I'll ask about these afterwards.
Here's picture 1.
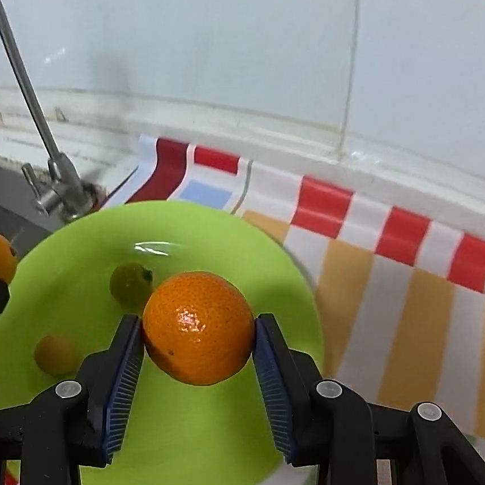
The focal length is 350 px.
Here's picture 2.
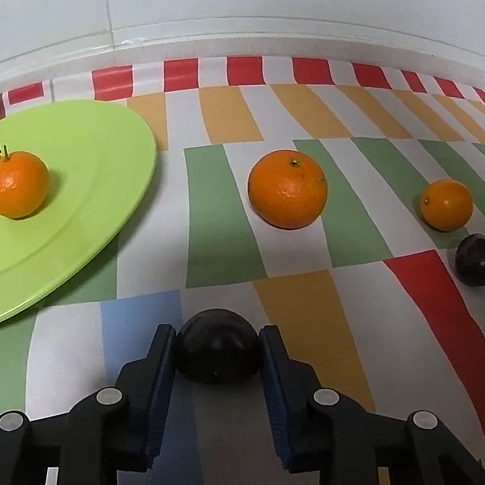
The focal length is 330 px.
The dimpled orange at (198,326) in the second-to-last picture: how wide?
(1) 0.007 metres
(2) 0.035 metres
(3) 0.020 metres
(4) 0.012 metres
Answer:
(2)
